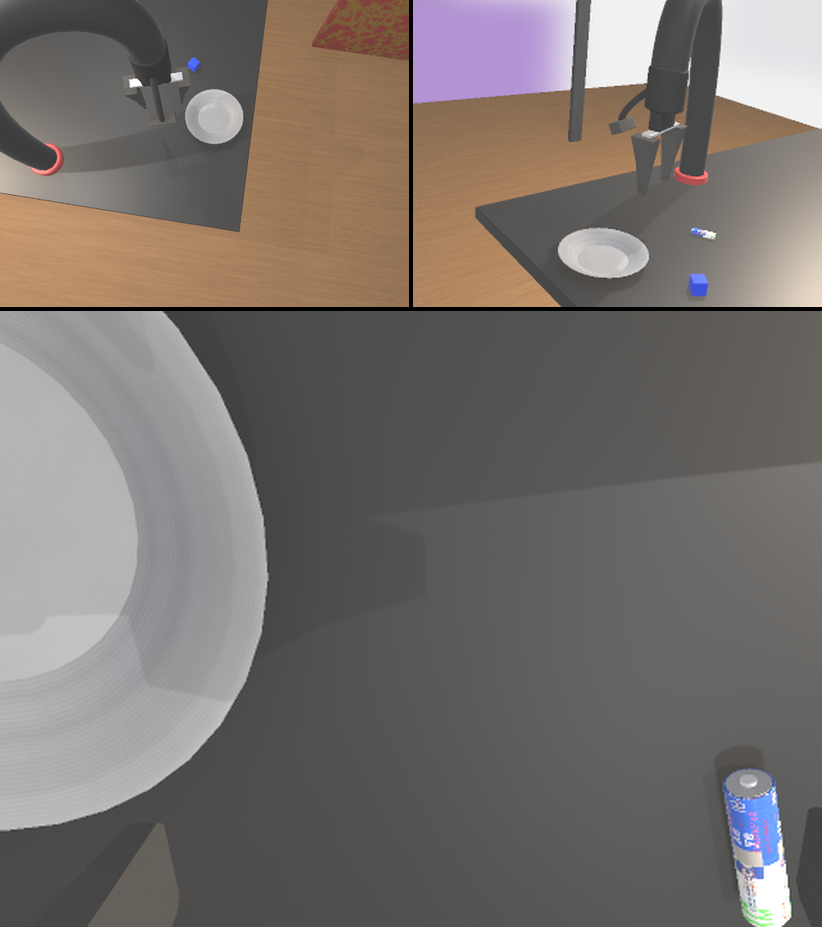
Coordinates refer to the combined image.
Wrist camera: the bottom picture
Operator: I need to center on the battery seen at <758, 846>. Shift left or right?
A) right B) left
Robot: A
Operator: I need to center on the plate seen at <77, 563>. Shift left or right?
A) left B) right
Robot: A
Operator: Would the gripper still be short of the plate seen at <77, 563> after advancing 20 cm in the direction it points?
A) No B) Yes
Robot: A
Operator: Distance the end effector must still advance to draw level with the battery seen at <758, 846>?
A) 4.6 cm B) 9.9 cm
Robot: B
